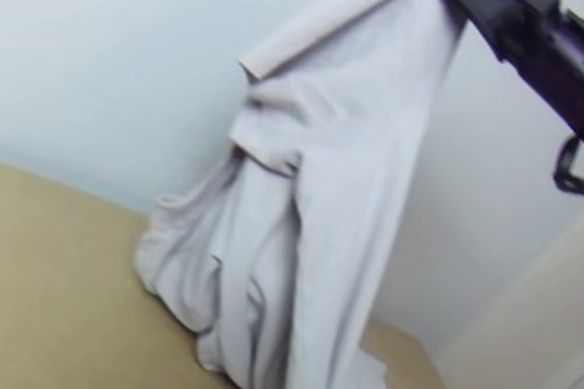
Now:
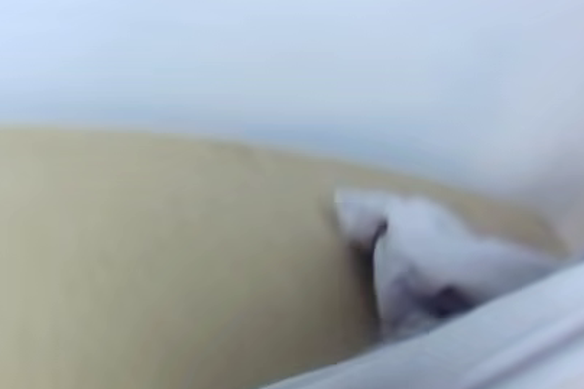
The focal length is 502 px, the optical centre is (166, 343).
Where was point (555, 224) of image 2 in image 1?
[433, 355]
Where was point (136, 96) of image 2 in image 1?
[126, 185]
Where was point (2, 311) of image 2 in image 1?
[34, 278]
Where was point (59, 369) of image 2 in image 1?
[63, 315]
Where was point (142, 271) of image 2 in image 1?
[113, 285]
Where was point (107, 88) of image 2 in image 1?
[110, 175]
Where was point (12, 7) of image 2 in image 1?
[73, 105]
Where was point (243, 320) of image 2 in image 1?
[166, 326]
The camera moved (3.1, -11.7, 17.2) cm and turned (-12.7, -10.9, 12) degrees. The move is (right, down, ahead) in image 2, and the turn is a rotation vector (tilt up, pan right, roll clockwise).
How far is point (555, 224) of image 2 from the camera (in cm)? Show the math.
Match in image 1: (433, 355)
Lens distortion: too large to triangulate
Depth ≈ 79.0 cm
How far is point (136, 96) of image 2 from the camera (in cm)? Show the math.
Match in image 1: (126, 185)
Lens distortion: too large to triangulate
Depth ≈ 37.6 cm
